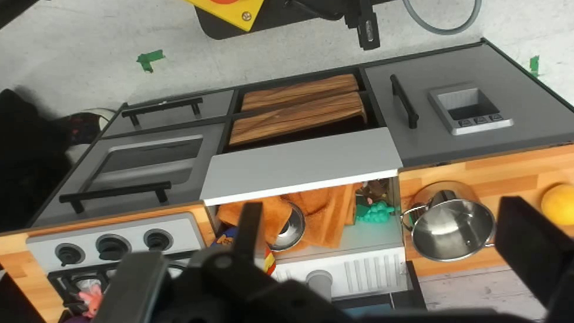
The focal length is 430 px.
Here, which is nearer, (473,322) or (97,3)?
(473,322)

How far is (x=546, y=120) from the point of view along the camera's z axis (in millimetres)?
757

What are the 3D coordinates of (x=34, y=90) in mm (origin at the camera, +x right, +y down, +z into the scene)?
(-716, -204, 1283)

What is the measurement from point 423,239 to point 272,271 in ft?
0.93

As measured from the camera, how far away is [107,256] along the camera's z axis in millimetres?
780

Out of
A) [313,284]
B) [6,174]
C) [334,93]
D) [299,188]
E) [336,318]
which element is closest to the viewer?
[336,318]

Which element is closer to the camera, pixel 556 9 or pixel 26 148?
pixel 556 9

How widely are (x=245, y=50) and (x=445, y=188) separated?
72.4 centimetres

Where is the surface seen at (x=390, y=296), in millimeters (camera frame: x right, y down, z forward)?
(211, 275, 863)

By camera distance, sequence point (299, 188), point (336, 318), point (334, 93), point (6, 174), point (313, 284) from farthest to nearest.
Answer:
point (6, 174) → point (334, 93) → point (313, 284) → point (299, 188) → point (336, 318)

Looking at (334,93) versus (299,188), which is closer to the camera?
(299,188)

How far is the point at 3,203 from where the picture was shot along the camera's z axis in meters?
1.17

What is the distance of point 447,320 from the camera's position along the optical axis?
0.09 metres

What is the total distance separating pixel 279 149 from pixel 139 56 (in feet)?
1.94

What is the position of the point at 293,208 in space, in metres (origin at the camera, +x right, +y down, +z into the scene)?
(0.013, 0.086, 0.792)

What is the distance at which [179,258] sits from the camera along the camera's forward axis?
2.618ft

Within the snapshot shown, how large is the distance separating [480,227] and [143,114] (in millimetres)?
912

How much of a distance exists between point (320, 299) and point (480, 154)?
2.291 ft

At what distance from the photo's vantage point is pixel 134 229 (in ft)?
2.51

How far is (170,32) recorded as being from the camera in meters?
1.18

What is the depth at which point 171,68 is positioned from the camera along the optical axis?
4.062 feet

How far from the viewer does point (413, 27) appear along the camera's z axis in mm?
1161

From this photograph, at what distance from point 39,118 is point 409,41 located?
1.07m
